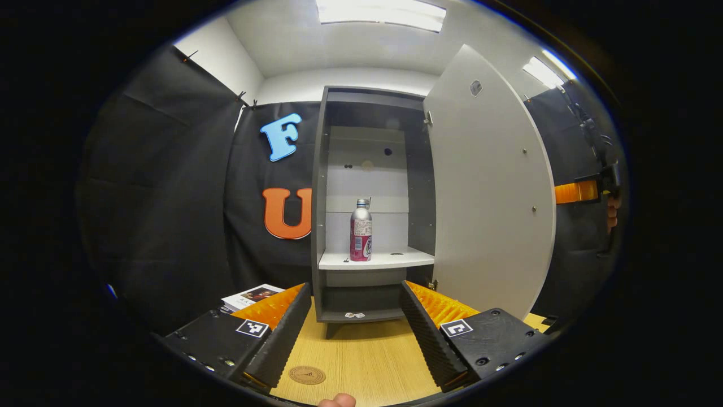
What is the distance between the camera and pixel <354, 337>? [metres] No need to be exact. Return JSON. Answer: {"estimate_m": 0.45}
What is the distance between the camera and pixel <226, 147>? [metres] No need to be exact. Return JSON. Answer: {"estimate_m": 0.79}
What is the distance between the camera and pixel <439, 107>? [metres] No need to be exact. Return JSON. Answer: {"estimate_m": 0.41}
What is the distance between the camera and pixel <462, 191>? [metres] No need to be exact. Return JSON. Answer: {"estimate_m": 0.36}
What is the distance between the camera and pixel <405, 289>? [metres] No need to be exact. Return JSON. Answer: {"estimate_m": 0.13}
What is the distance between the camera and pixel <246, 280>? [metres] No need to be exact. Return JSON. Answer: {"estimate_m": 0.78}
